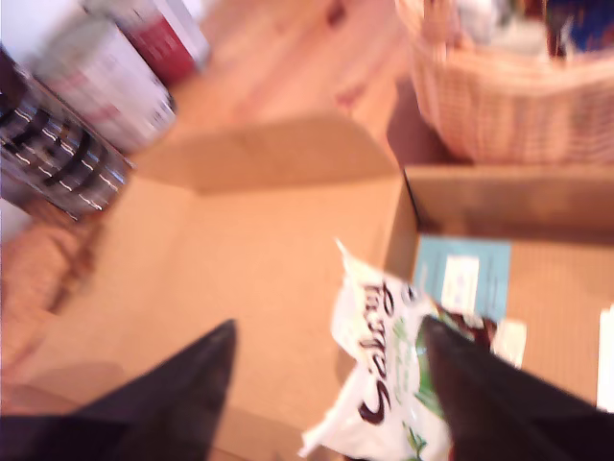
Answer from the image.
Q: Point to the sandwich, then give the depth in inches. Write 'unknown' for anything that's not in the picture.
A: unknown
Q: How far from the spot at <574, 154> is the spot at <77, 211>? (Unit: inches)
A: Roughly 18.3 inches
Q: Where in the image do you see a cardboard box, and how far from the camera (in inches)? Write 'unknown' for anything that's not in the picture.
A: <241, 259>, 12.6 inches
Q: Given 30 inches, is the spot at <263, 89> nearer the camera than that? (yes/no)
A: Yes
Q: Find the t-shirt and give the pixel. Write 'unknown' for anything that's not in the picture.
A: unknown
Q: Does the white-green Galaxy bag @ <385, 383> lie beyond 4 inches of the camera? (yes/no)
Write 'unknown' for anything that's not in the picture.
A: Yes
